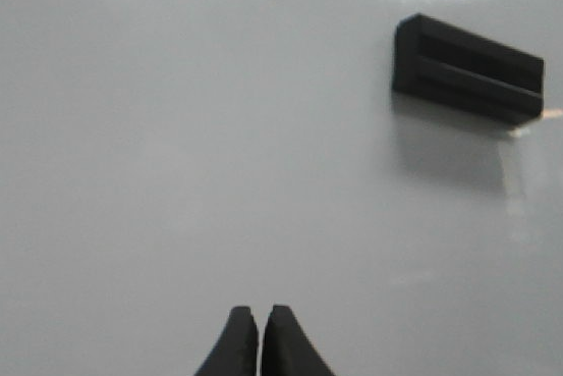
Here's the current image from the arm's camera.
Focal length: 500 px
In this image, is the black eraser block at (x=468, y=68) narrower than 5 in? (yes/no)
yes

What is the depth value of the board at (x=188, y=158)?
Looks like 11.4 in.

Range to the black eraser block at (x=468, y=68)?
It's about 14.3 in away.

